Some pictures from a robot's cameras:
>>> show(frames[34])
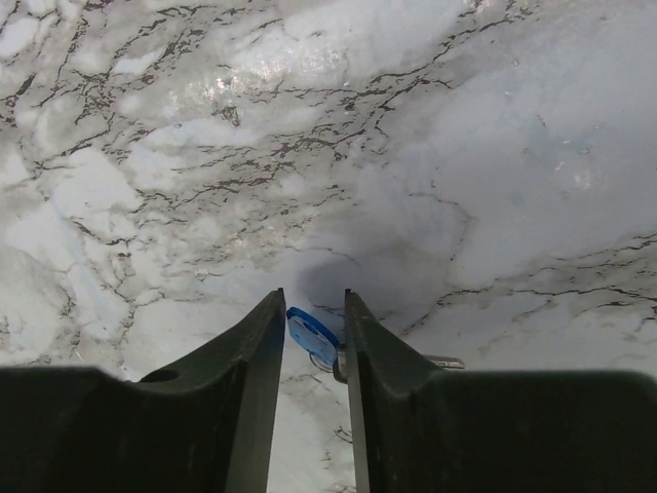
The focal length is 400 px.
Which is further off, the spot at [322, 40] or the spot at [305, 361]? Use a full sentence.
For the spot at [322, 40] versus the spot at [305, 361], the deeper object is the spot at [305, 361].
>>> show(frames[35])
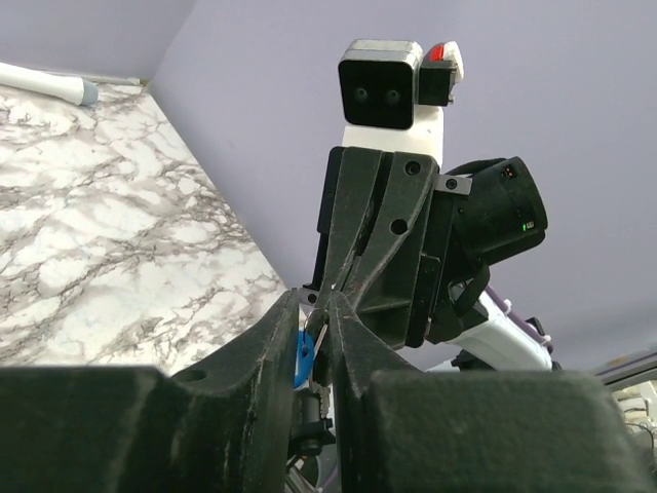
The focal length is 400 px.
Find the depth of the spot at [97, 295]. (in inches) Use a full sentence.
The image puts the spot at [97, 295] at a depth of 23.1 inches.
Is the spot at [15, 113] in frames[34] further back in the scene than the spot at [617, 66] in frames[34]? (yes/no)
yes
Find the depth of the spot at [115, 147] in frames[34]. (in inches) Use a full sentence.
Measured from the camera, the spot at [115, 147] in frames[34] is 6.1 inches away.
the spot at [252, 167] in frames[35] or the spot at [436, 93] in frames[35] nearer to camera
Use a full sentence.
In the depth comparison of the spot at [252, 167] in frames[35] and the spot at [436, 93] in frames[35], the closer one is the spot at [436, 93] in frames[35].
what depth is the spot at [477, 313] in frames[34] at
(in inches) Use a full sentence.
The image puts the spot at [477, 313] in frames[34] at a depth of 5.9 inches.
